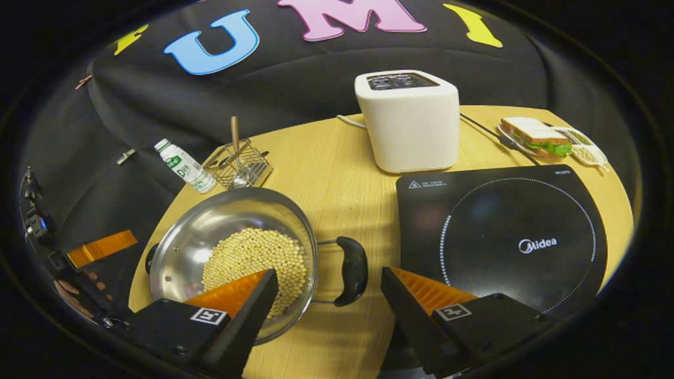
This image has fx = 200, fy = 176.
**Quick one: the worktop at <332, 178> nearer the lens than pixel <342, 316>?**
no

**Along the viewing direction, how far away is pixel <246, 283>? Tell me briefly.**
The z-distance from the camera to pixel <246, 283> is 107 millimeters.

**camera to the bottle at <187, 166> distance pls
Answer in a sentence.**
The bottle at <187, 166> has a depth from the camera of 331 millimeters.

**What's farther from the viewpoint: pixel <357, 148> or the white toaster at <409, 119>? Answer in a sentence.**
Between pixel <357, 148> and the white toaster at <409, 119>, the object deeper in the scene is pixel <357, 148>.

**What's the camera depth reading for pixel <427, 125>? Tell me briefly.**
The range from the camera to pixel <427, 125> is 208 millimeters.

